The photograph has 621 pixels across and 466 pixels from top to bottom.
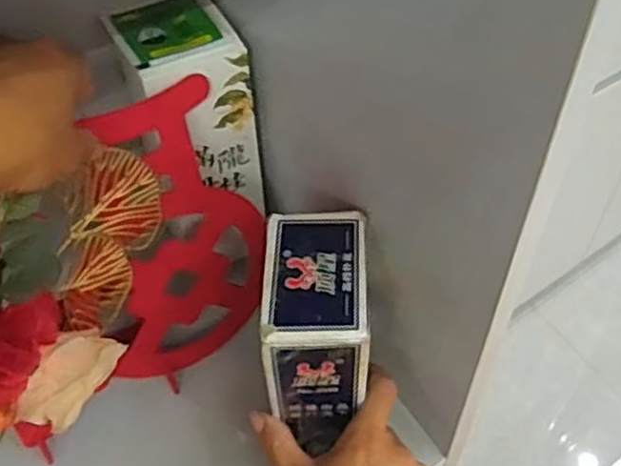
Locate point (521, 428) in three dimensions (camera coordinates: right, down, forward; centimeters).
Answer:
(49.0, 44.8, 158.9)

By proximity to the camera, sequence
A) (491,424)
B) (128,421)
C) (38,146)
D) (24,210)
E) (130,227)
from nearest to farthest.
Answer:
(38,146)
(24,210)
(130,227)
(128,421)
(491,424)

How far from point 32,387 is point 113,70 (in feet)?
0.734

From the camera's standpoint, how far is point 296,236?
0.449 meters

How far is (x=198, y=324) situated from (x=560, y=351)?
4.523 ft

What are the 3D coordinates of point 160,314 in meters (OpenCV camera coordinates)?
(-0.112, 0.061, 0.559)

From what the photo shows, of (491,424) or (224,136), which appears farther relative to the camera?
(491,424)

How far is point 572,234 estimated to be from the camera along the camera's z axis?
1581 millimetres

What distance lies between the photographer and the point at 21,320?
448 millimetres

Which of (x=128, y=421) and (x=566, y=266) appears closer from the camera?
(x=128, y=421)

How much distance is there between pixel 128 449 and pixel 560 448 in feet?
4.251

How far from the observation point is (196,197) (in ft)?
1.718

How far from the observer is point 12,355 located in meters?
0.450

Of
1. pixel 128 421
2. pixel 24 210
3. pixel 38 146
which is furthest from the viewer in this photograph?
pixel 128 421

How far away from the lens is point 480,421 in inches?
61.85

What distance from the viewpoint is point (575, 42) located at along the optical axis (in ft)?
0.756

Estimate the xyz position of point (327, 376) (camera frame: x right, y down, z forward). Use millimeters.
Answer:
(12, 88, 443)

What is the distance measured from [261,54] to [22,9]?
0.156m

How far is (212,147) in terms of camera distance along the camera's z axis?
53.8 cm

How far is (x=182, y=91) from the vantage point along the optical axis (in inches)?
18.75

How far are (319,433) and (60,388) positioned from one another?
0.184m

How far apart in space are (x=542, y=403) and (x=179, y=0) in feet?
4.721

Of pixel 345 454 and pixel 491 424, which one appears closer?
pixel 345 454
